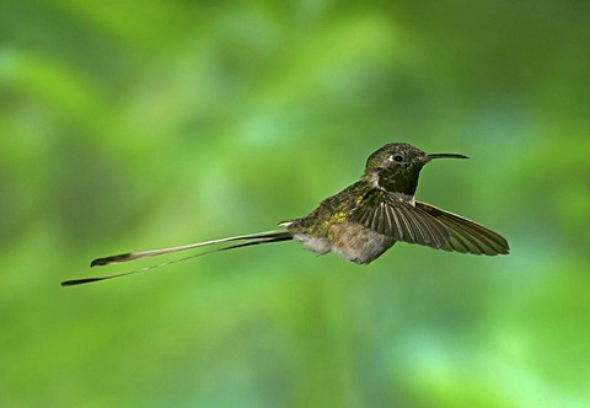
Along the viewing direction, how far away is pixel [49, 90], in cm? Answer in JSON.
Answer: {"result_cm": 45.1}
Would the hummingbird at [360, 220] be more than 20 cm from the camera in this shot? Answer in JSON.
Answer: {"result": true}
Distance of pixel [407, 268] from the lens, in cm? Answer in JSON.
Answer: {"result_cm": 41.4}
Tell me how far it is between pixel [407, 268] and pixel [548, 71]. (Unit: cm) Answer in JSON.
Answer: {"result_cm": 8.9}
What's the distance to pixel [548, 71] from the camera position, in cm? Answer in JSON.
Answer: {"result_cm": 45.3}
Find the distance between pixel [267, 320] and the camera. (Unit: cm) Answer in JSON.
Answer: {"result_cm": 41.0}
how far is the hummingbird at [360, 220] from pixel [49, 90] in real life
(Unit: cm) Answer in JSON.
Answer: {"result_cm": 13.1}
